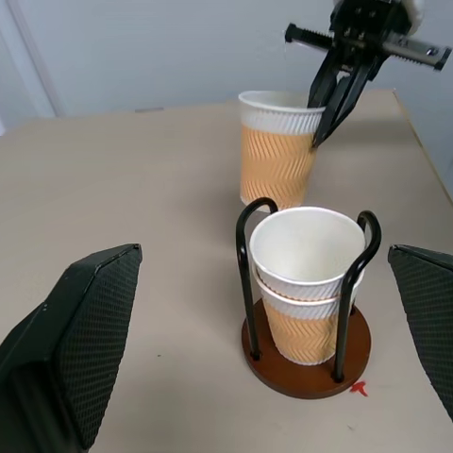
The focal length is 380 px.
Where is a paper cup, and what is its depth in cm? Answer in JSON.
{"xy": [278, 126], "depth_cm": 29.6}
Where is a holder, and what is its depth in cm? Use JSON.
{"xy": [327, 379], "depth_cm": 27.4}
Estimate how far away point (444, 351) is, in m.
0.08
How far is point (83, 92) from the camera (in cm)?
88.4
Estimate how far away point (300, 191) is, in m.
0.34
